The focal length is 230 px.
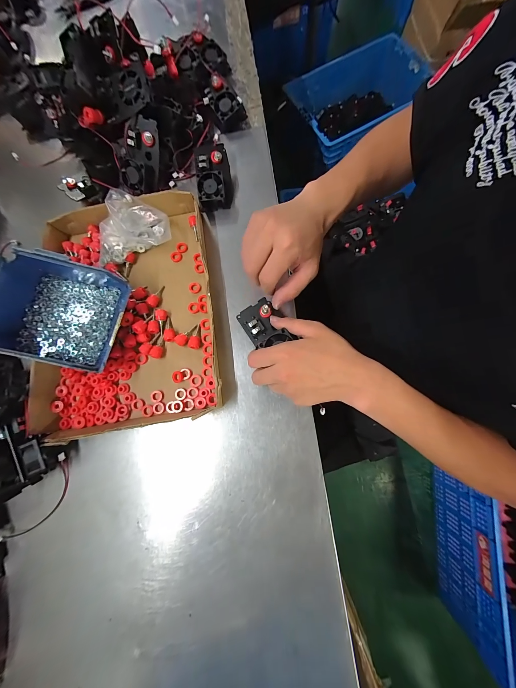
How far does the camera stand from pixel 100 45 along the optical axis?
0.309 metres

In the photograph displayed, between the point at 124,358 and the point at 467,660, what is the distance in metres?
1.504

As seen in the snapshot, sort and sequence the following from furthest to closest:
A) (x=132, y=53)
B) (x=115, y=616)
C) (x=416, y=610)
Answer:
(x=416, y=610)
(x=132, y=53)
(x=115, y=616)

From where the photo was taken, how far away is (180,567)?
27.1 centimetres

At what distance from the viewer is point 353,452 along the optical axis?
19.65 inches

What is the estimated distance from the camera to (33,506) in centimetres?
30.0

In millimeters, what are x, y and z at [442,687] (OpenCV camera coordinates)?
(693, 1288, 881)

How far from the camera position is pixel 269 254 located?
25.0 cm

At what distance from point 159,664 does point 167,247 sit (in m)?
0.499

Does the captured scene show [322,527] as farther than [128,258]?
No

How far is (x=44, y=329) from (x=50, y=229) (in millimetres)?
160

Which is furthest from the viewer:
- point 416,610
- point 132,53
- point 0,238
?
point 416,610

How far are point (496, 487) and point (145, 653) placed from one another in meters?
0.411

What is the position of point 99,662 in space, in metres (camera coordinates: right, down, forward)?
(-0.173, 0.346, 0.255)

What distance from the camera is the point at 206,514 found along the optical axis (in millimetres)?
284

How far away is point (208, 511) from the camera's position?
0.284 m

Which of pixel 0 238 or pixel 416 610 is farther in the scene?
pixel 416 610

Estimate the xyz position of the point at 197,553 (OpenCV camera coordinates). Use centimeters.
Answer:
(-7.0, 24.5, 27.5)

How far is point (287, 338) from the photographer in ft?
0.945

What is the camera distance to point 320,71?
105.5 cm

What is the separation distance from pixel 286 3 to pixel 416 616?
2.529 metres

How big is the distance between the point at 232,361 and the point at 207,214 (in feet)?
0.797

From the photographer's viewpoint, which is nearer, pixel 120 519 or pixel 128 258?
pixel 120 519
